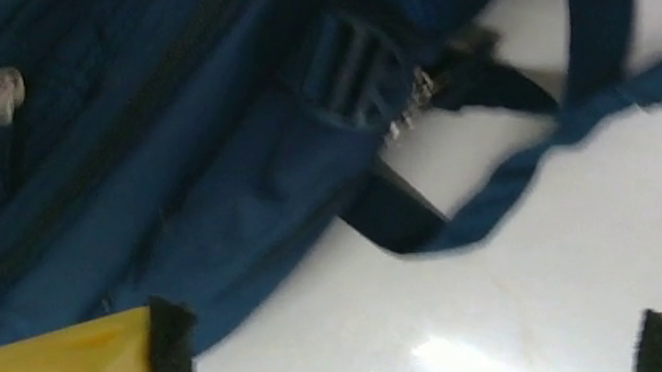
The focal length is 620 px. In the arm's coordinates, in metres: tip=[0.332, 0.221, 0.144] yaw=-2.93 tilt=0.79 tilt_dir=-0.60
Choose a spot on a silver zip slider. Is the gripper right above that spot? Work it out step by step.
Silver zip slider: pixel (3, 90)
Going straight down, the gripper lands at: (642, 245)
Gap right in the picture ≈ -0.160 m
Gap up in the picture ≈ 0.049 m
Picture right, in the arm's axes = (cos(yaw), sin(yaw)) = (cos(-2.93), sin(-2.93)) = (-0.978, -0.210)
Picture up, in the arm's axes = (-sin(yaw), cos(yaw)) = (0.210, -0.978)
Move = gap right * picture right + gap up * picture up = -0.160 * (-0.978, -0.210) + 0.049 * (0.210, -0.978) = (0.167, -0.014) m
Target = tip + move = (0.332, 0.221) + (0.167, -0.014) = (0.499, 0.207) m
Distance to move = sqrt(0.167^2 + (-0.014)^2) = 0.168 m
Lined up (within 0.02 m)? 0.168 >= 0.02, so no
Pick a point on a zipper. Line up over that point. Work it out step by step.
Zipper: pixel (3, 273)
Going straight down, the gripper lands at: (642, 245)
Gap right in the picture ≈ -0.161 m
Gap up in the picture ≈ -0.008 m
Picture right, in the arm's axes = (cos(yaw), sin(yaw)) = (cos(-2.93), sin(-2.93)) = (-0.978, -0.210)
Picture up, in the arm's axes = (-sin(yaw), cos(yaw)) = (0.210, -0.978)
Move = gap right * picture right + gap up * picture up = -0.161 * (-0.978, -0.210) + (-0.008) * (0.210, -0.978) = (0.156, 0.042) m
Target = tip + move = (0.332, 0.221) + (0.156, 0.042) = (0.488, 0.263) m
Distance to move = sqrt(0.156^2 + 0.042^2) = 0.162 m
Lined up before moving (within 0.02 m)? 0.162 >= 0.02, so no
